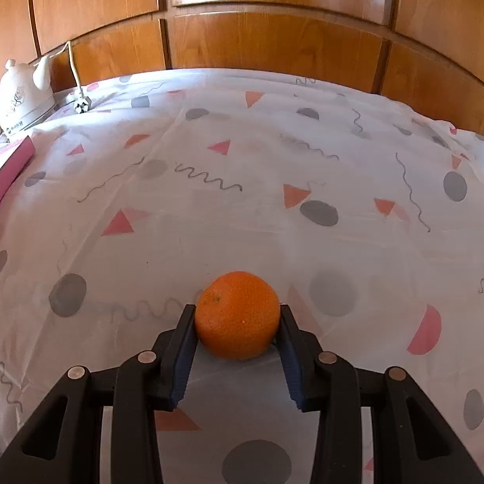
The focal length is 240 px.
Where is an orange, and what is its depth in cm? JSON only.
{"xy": [238, 310], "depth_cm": 9.6}
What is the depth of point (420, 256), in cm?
14.7
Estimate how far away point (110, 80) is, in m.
0.36
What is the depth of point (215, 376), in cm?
10.4
